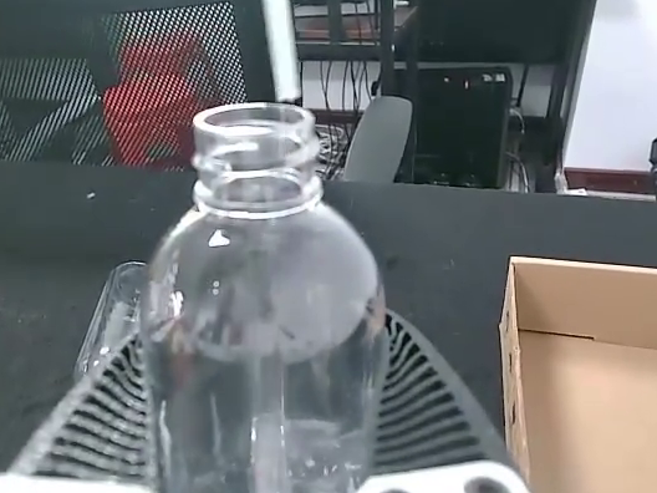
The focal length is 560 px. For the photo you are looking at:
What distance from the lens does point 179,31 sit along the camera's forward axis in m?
0.545

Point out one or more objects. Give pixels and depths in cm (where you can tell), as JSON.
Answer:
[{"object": "cardboard box", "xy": [604, 390], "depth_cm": 30.0}, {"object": "clear bottle", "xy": [261, 303]}]

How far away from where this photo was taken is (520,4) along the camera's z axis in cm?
153.1

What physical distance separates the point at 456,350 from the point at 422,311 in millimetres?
34

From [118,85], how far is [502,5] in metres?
1.287

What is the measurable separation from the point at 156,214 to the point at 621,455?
0.358 m

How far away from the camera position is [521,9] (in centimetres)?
153.9

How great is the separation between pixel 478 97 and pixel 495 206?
4.042 ft

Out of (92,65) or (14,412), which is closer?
(14,412)

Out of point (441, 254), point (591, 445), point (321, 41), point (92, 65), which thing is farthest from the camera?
point (321, 41)

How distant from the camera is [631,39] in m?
1.349

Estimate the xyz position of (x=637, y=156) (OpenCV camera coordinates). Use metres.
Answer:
(0.806, -0.236, 1.482)

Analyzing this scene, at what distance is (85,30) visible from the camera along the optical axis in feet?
1.821

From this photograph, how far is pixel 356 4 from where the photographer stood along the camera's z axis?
1318mm

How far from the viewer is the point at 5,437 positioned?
0.973 ft

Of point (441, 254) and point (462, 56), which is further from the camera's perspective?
point (462, 56)

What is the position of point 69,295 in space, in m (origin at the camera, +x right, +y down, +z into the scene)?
(-0.178, 0.034, 0.383)

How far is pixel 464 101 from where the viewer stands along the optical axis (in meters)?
1.581
